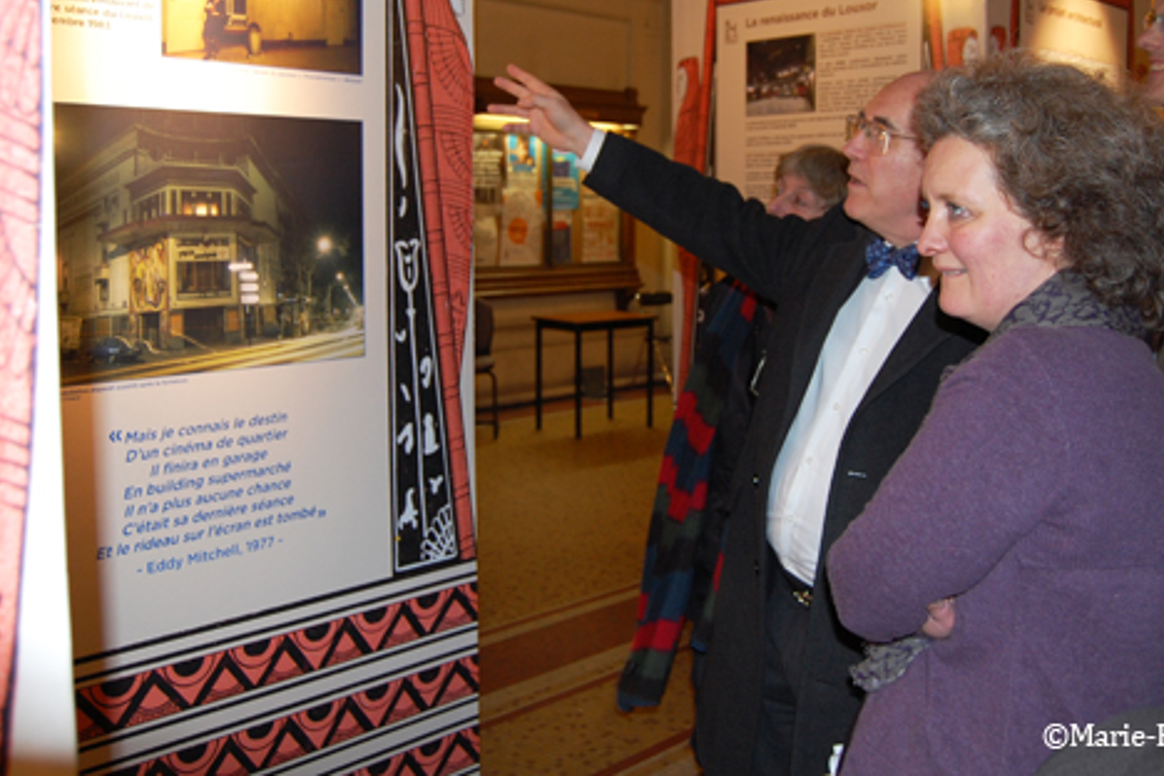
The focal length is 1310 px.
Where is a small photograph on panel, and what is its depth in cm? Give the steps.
Pixel: (205, 242)
Opposite edges: (58, 244), (361, 237)
Apparent span = √((361 − 58)² + (244 − 237)²) = 303 px
True span ≈ 48.4 cm
Depth = focal length × true span / apparent span = 1310 × 48.4 / 303 = 209.3 cm
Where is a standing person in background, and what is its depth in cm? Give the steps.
Pixel: (712, 448)
Opposite edges: (632, 707), (807, 145)
Apparent span = √((807 − 632)² + (707 − 145)²) = 589 px
True span ≈ 137.6 cm
Depth = focal length × true span / apparent span = 1310 × 137.6 / 589 = 306.0 cm
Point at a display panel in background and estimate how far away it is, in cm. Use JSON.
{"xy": [807, 70], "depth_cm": 407.4}
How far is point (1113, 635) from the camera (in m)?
1.531
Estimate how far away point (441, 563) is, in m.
2.410
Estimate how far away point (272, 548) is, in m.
2.191
